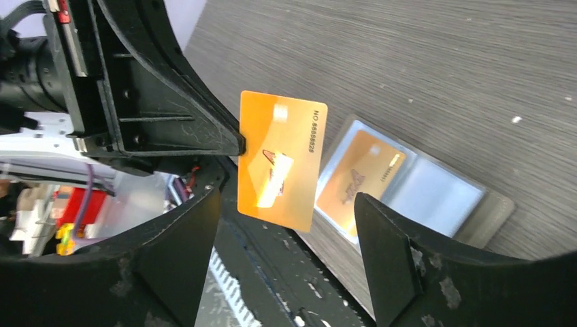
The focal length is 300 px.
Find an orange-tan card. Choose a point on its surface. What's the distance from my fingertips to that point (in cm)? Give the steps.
Where the fingertips would meet: at (284, 198), depth ≈ 14.9 cm
Orange-tan card: at (283, 122), depth ≈ 17.0 cm
Forward = object depth - fingertip depth = 17.0 - 14.9 = 2.1 cm
Right of the fingertips ≈ -0.1 cm
Down from the fingertips ≈ -4.1 cm
Straight-line distance = √(forward² + right² + down²) = √(2.1² + (-0.1)² + (-4.1)²) = 4.6 cm
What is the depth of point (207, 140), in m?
0.186
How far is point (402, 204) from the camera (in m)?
0.239
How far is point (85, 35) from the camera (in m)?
0.165
